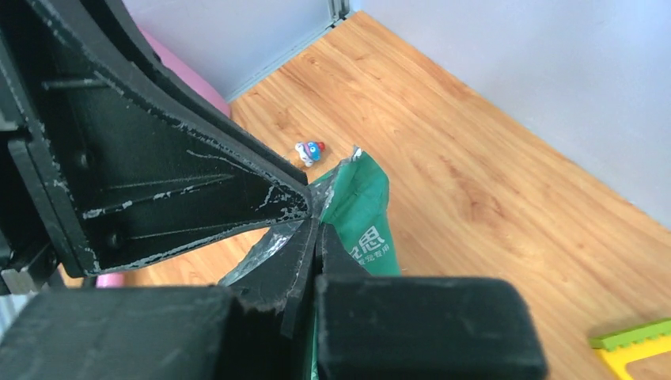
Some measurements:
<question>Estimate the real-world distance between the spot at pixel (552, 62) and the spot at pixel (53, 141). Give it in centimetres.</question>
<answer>50.3</answer>
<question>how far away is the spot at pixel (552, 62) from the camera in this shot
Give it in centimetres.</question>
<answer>42.0</answer>
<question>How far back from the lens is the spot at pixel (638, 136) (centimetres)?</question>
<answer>39.6</answer>
